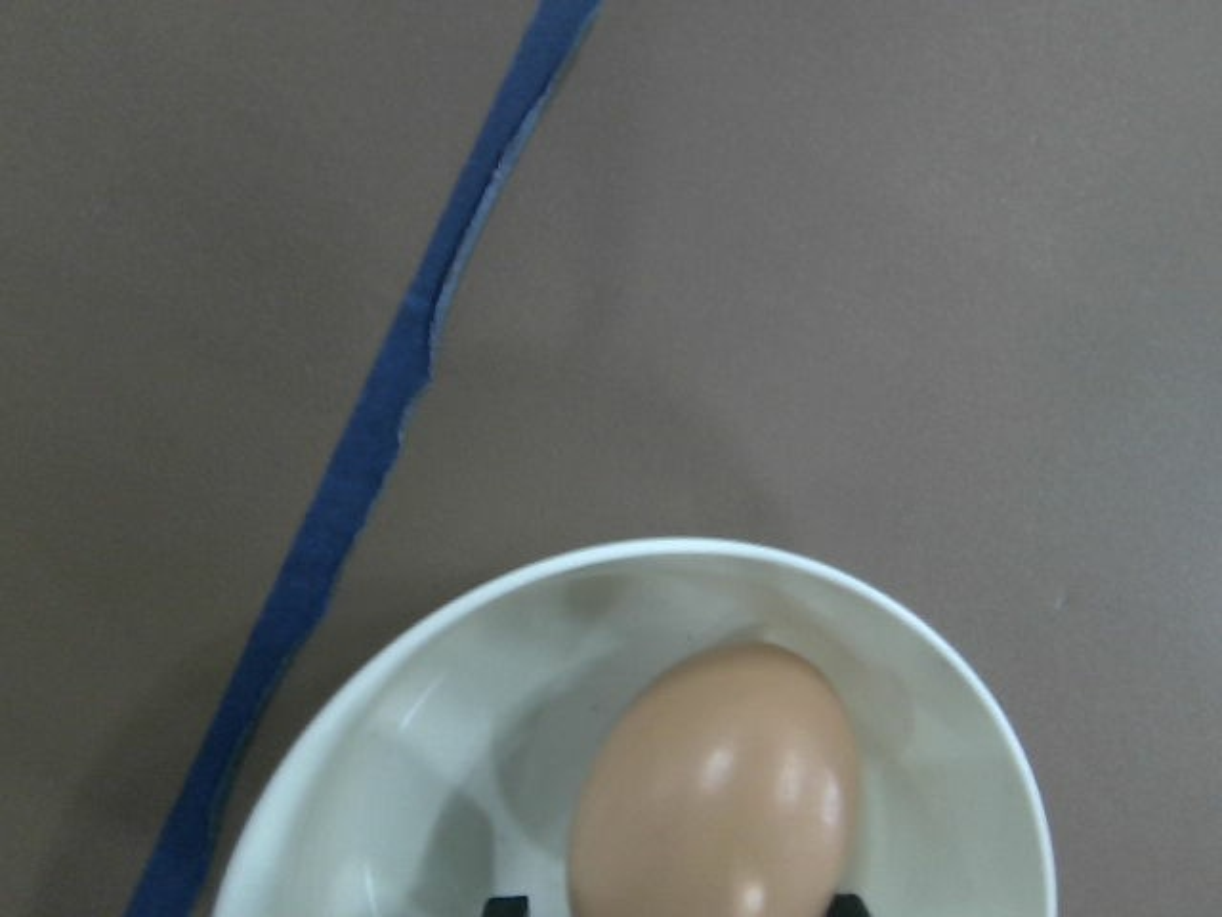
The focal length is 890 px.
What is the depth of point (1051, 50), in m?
0.181
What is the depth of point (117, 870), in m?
0.153
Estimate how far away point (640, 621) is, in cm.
16.5
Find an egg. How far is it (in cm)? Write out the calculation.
Position in the image: (718, 793)
Edge pixels: (587, 780), (858, 780)
Span in pixels = 858 - 587 = 271 px
Physical span: about 4.7 cm
Depth = focal length * physical span / span in pixels = 890 * 4.7 / 271 = 15.4 cm
